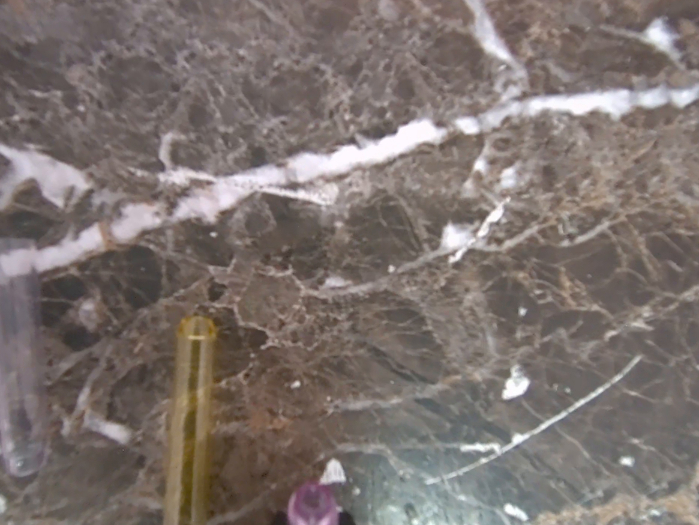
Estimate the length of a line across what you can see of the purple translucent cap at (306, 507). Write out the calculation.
Physical span ≈ 1.2 cm
Opposite edges: (288, 504), (339, 514)
Apparent span = sqrt((339 - 288)^2 + (514 - 504)^2) = 52 px
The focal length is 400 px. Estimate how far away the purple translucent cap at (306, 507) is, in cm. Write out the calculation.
Depth = focal length * physical span / apparent span = 400 * 1.2 / 52 = 9.2 cm
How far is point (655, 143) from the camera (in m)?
0.105
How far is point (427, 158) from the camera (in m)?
0.099
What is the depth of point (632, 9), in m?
0.101
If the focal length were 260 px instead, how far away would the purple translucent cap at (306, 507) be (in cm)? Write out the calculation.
Depth = focal length * physical span / apparent span = 260 * 1.2 / 52 = 6.0 cm
